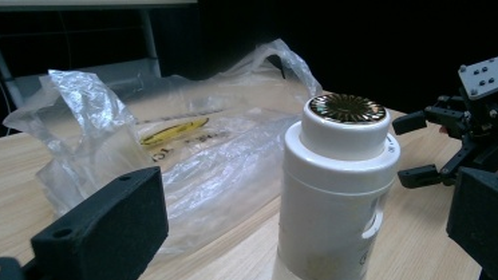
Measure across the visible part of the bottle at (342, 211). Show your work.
True size ≈ 4.2 cm
Opposite edges: (281, 205), (382, 216)
Size in the image = √((382 − 281)² + (216 − 205)²) = 102 px
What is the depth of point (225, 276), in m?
0.248
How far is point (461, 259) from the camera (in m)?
0.275
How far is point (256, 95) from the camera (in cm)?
50.4
